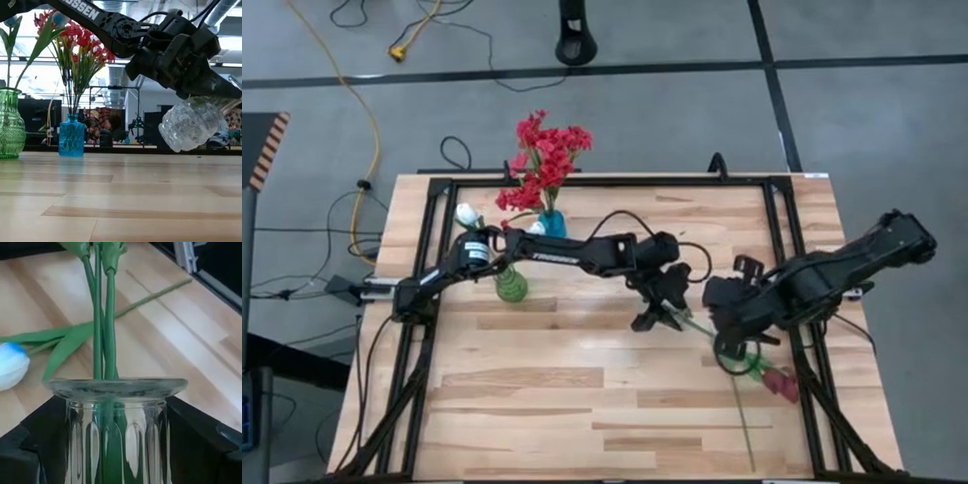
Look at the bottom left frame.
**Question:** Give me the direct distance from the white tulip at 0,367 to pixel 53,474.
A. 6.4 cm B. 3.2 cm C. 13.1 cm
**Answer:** C

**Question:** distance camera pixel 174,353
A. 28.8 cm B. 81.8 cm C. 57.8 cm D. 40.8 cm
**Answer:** A

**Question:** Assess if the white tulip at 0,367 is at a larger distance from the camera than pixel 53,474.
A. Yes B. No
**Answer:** A

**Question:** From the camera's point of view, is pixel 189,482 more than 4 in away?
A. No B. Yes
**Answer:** A

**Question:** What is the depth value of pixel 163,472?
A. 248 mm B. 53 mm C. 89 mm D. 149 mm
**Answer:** C

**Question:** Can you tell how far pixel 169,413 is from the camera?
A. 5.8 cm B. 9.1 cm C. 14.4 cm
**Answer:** B

